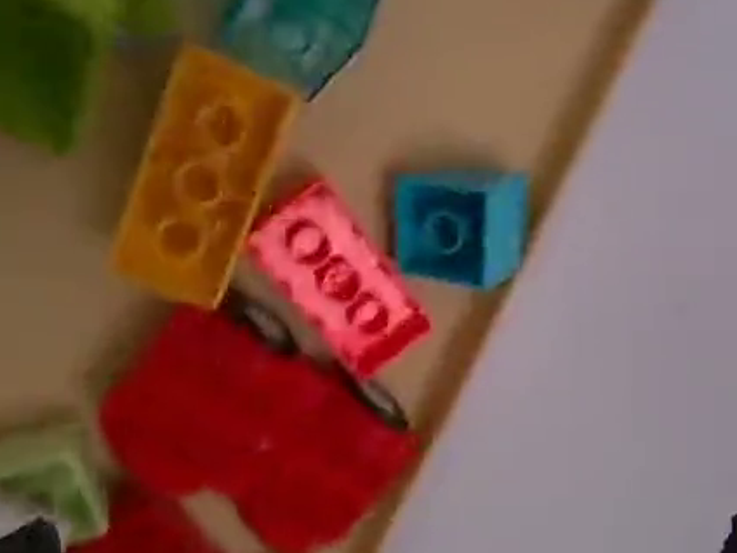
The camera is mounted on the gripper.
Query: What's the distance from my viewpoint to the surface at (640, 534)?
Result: 30.8 centimetres or so.
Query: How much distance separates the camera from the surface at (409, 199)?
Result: Maybe 21.5 centimetres.
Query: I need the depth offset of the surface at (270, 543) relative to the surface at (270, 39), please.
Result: Depth difference is 3.7 centimetres.
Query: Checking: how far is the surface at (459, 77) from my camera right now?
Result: Estimated at 21.6 centimetres.
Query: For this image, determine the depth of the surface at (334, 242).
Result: The depth is 21.4 centimetres.
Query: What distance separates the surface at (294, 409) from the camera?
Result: Roughly 21.2 centimetres from the viewpoint.
